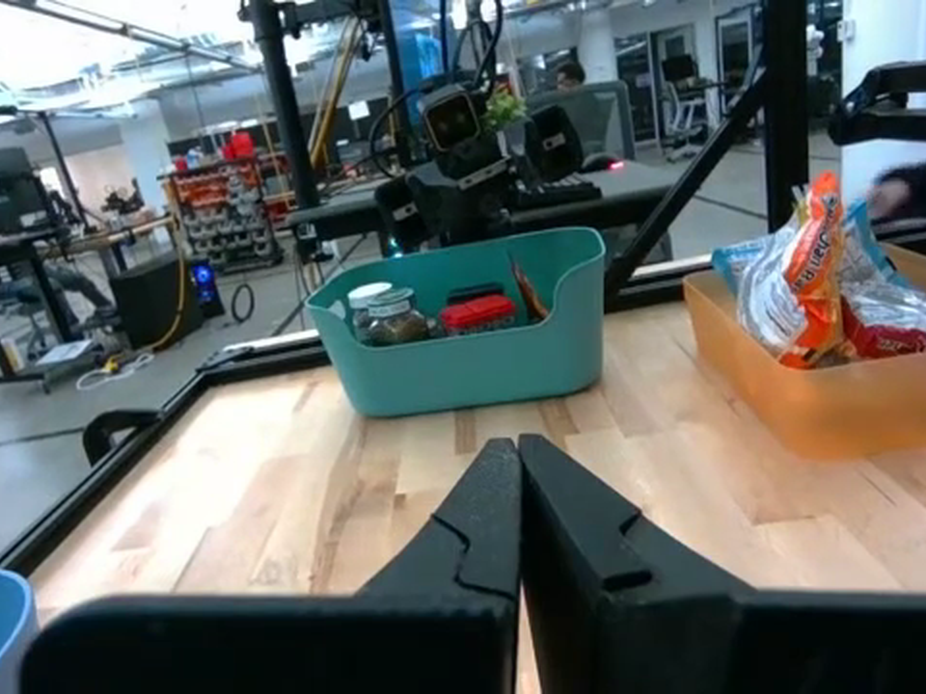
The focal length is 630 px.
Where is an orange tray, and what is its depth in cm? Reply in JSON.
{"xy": [853, 394], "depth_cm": 37.2}
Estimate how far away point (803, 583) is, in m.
0.302
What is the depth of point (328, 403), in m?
0.651
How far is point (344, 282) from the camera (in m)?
0.662
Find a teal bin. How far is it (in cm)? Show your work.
Pixel: (460, 357)
Edges: (322, 344), (603, 306)
Size in the image = √((603 − 322)² + (344 − 306)²) = 284 px
True size ≈ 25.0 cm
Depth = focal length × true size ÷ size in the image = 630 × 25.0 ÷ 284 = 55.5 cm
